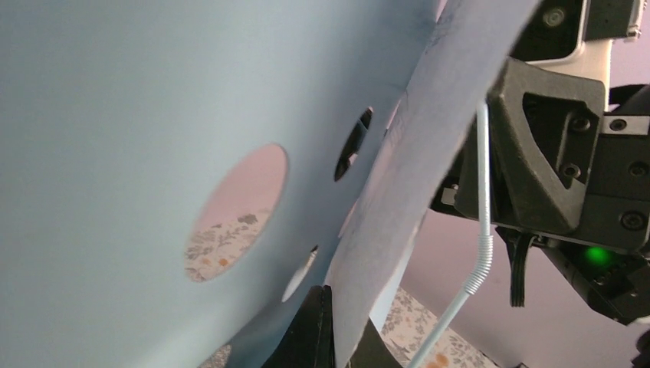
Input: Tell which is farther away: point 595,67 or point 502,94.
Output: point 595,67
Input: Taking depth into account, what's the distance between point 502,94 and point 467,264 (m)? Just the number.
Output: 0.824
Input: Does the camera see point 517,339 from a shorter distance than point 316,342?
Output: No.
